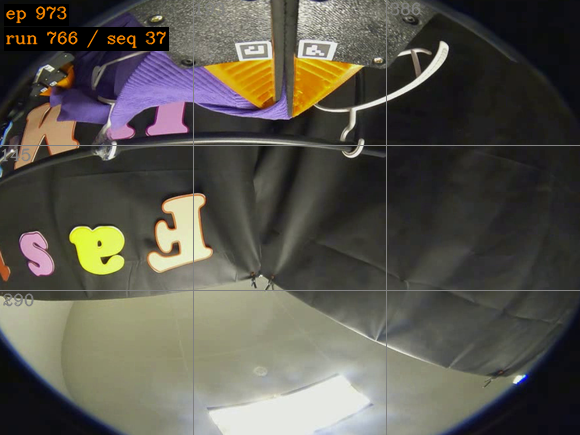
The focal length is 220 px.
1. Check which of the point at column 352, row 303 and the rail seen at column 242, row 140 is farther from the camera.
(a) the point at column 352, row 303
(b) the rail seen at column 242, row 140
(a)
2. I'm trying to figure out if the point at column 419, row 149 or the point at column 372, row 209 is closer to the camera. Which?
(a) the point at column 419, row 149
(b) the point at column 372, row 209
(a)
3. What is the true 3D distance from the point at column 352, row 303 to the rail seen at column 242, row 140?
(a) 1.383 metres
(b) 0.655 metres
(b)
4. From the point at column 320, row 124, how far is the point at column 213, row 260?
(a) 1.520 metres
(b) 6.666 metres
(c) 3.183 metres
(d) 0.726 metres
(d)
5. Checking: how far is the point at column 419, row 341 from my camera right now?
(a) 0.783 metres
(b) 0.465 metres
(b)
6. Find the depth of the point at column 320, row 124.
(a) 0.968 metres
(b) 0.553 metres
(b)
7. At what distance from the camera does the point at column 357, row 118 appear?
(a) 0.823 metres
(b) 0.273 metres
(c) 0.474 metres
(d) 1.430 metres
(b)
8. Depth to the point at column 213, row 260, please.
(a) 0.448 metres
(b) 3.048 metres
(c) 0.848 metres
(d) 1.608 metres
(c)
